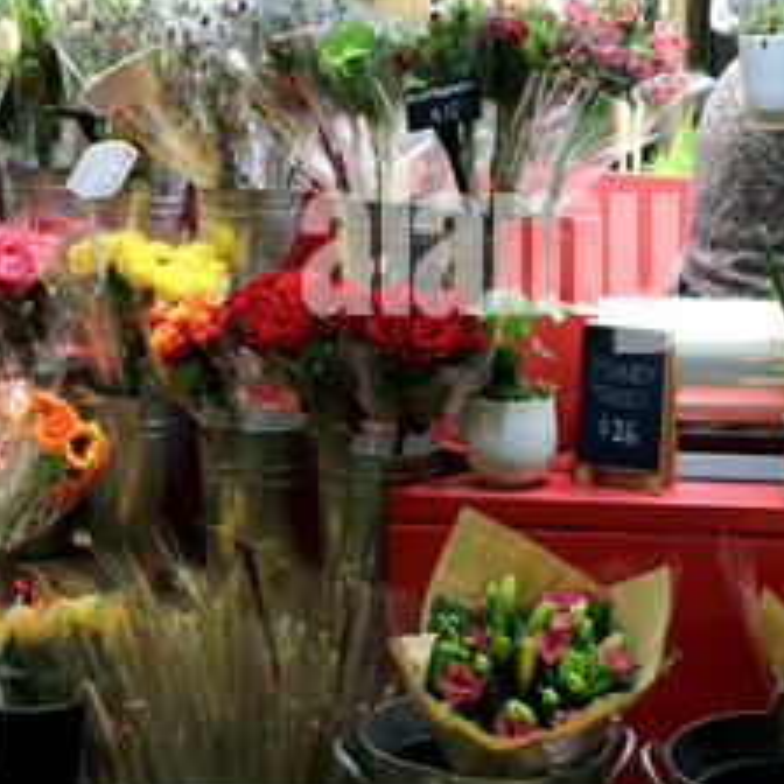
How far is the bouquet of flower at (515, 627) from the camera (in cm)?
131.1
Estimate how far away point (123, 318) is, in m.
2.041
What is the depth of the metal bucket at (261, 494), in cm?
196.4
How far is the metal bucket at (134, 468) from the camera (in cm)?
209.2
